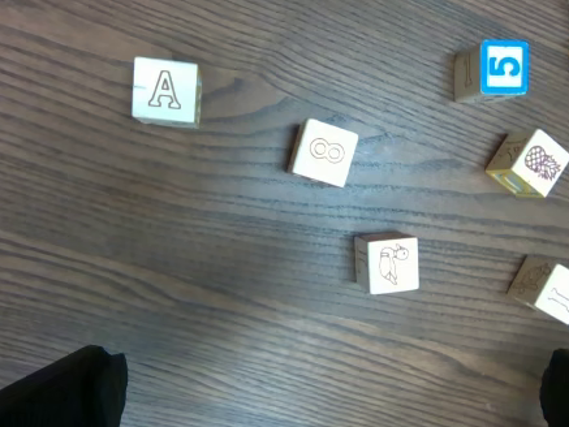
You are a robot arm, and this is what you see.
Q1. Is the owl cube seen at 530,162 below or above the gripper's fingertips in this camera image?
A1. The owl cube seen at 530,162 appears above the gripper's fingertips in the camera image.

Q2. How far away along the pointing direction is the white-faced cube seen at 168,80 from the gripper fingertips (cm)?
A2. 15 centimetres forward.

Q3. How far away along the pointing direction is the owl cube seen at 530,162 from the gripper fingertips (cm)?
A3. 17 centimetres forward.

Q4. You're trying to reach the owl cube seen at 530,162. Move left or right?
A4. Should be right.

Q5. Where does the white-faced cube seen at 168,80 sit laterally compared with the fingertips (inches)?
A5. 3 inches left, approximately.

